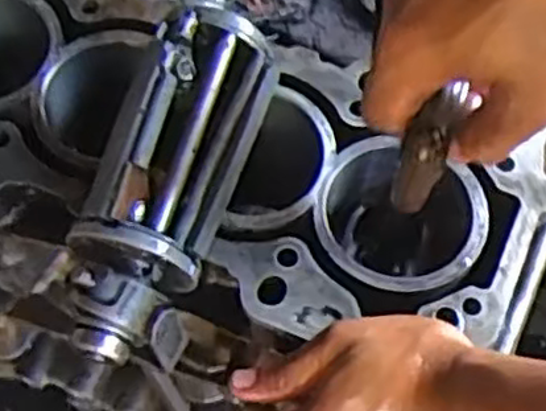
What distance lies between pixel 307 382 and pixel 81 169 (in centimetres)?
16.0

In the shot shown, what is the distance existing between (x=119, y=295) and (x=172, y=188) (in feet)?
0.173

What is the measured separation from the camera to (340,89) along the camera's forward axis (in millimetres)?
473

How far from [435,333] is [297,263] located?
0.265 feet

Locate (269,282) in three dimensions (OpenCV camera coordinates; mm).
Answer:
(-2, 37, 420)

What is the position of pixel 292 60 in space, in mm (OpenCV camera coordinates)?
(10, -79, 478)

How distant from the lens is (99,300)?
1.211ft

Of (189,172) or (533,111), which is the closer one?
(533,111)

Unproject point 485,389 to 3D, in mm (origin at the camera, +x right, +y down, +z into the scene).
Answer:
(80, 69, 325)

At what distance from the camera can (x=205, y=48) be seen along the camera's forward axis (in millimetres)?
406

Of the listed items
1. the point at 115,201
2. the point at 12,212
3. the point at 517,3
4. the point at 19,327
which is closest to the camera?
the point at 517,3

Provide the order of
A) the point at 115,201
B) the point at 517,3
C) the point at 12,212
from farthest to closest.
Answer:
the point at 12,212
the point at 115,201
the point at 517,3

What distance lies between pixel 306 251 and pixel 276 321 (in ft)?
0.132

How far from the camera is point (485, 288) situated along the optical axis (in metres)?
0.421

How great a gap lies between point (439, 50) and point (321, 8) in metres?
0.808

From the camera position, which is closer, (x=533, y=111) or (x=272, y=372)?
(x=533, y=111)

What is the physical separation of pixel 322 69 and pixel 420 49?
0.541ft

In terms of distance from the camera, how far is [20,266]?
20.03 inches

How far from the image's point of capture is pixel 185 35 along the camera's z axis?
40.2 cm

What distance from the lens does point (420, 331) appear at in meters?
0.377

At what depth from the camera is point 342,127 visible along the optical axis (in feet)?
1.516

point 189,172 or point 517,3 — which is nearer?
point 517,3

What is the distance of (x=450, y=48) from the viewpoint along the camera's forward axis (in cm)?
30.9
